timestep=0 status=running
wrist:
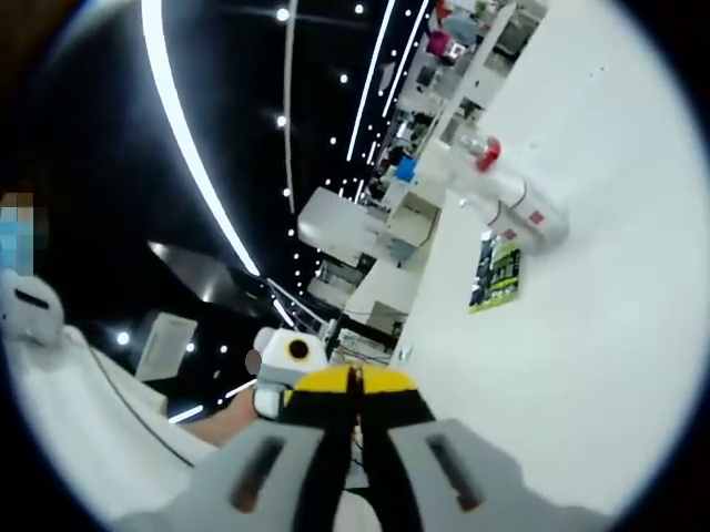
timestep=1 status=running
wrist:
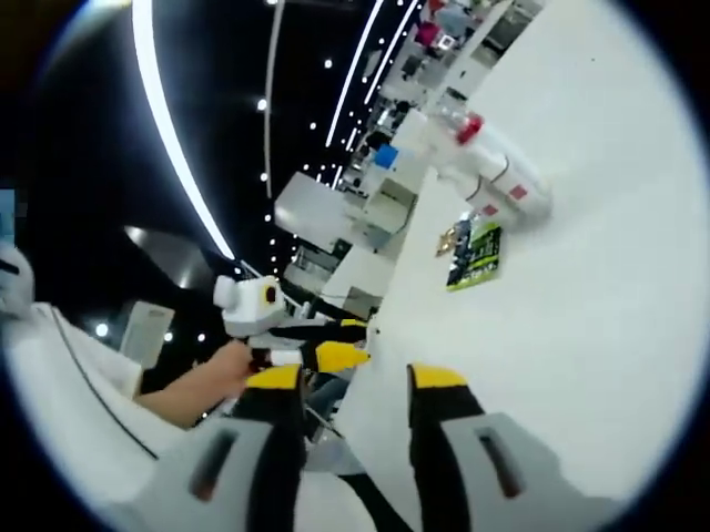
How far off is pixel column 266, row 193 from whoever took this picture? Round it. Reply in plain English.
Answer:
Around 14 ft.
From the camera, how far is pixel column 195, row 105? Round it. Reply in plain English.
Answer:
The camera is 5 ft from pixel column 195, row 105.
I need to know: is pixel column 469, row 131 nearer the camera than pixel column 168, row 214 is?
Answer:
Yes.
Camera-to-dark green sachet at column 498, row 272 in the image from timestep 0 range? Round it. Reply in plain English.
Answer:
1 ft from the camera.
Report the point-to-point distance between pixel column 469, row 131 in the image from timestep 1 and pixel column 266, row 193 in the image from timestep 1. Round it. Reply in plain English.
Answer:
About 15 ft.
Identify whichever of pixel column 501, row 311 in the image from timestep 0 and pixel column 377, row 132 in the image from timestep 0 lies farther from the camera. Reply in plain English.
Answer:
That would be pixel column 377, row 132 in the image from timestep 0.
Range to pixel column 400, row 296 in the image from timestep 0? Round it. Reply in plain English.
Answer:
It's roughly 7 ft from the lens.
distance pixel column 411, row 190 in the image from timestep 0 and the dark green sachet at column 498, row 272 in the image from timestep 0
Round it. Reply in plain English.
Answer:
roughly 9 ft
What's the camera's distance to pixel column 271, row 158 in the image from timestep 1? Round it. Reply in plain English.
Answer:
12 ft or so.
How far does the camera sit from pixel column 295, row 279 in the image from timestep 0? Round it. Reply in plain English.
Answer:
About 18 ft.
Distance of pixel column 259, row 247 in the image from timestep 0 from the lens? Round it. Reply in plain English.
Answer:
The camera is 14 ft from pixel column 259, row 247 in the image from timestep 0.
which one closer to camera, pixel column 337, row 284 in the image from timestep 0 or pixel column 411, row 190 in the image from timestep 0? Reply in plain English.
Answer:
Pixel column 411, row 190 in the image from timestep 0 is in front.
